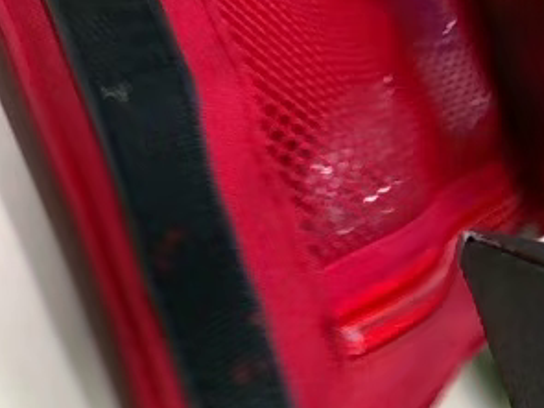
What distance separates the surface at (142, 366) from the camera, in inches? 5in.
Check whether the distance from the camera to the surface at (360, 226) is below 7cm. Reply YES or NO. NO.
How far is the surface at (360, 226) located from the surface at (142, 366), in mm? 66mm.
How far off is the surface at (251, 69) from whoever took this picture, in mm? 150mm.
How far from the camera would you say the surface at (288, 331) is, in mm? 132mm.
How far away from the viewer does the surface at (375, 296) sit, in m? 0.16m.
